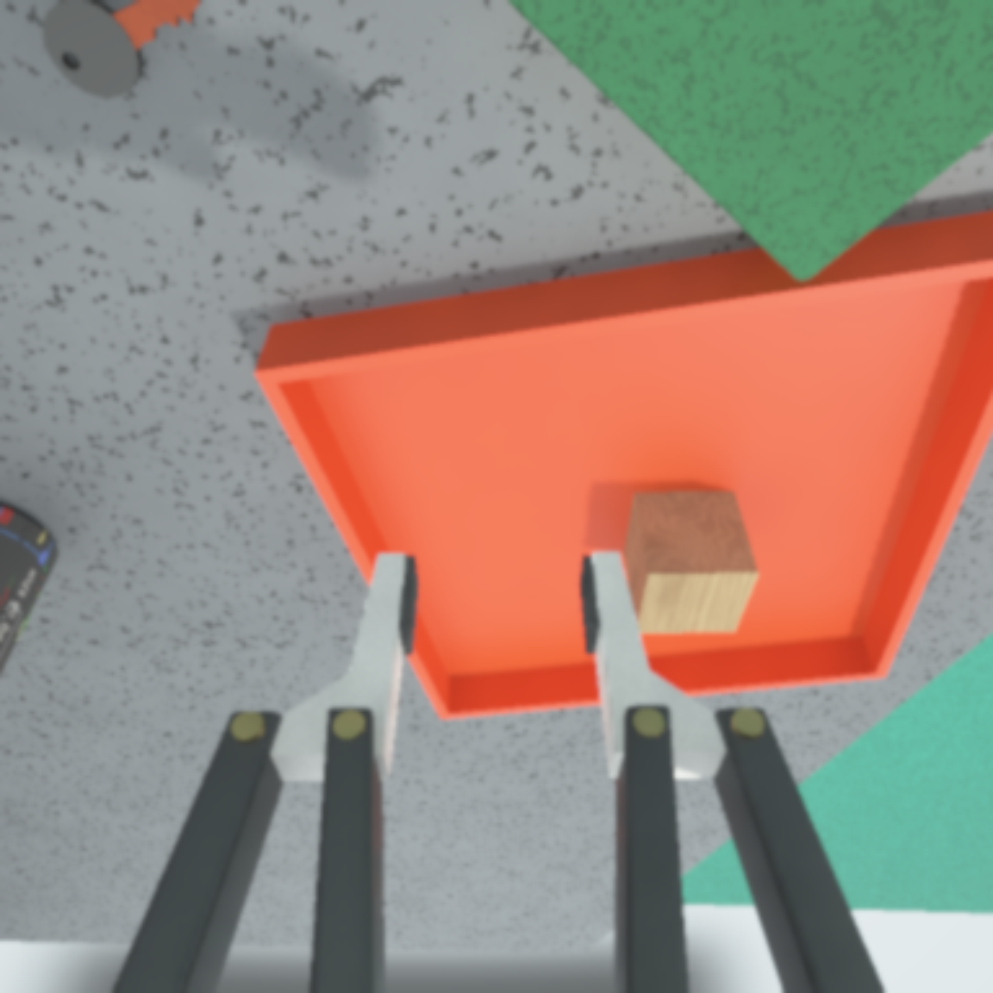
To center the gripper on the key, go left or right? Answer in JSON.
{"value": "left"}
How far is it from the fingertips to the cube located at (689, 562) (inches)? Answer in JSON.
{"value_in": 5.9}
Need the left-right offset of the tray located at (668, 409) wrt the fingertips. Give it in inches. Answer in JSON. Use signs: + is right.
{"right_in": 2.4}
Which is in closer range of the fingertips, the point at (523, 603) or the point at (720, 272)? Answer in JSON.
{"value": "point at (720, 272)"}
Could you estimate how far the sponge located at (810, 99) is from the fingertips of the gripper (inches)? Answer in JSON.
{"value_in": 5.0}
Right or left: which way to slide the gripper toward the point at (456, 267)? Answer in JSON.
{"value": "left"}
